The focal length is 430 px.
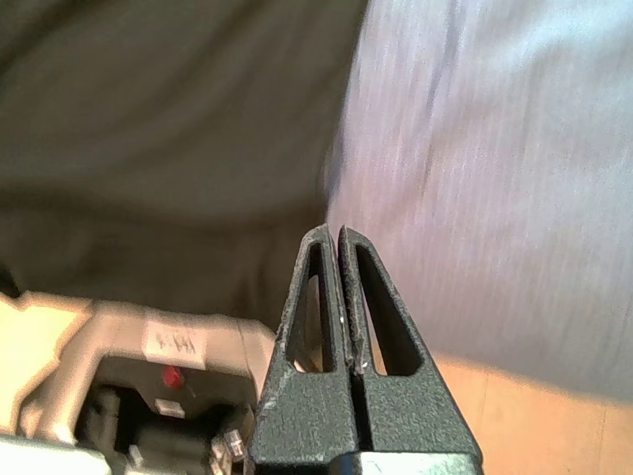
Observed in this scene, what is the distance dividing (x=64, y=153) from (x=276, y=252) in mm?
195

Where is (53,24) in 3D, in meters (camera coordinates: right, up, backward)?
(-0.222, 0.180, -0.348)

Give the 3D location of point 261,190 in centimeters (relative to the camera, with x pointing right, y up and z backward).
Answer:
(-4.1, 3.4, -30.9)

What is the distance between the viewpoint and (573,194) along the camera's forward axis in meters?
0.28

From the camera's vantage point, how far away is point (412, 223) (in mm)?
301

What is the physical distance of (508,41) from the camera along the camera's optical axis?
30.7 centimetres

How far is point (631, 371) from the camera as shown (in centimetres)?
28.0

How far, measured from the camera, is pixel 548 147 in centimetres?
29.1

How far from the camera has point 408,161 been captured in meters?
0.31

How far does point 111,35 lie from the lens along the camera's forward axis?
34.7 centimetres

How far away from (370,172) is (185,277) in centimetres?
16.5

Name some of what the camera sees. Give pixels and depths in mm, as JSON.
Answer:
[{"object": "garment", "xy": [140, 132], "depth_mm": 333}]

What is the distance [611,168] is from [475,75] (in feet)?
0.36

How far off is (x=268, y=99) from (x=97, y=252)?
0.610 feet

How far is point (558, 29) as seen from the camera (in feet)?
0.99
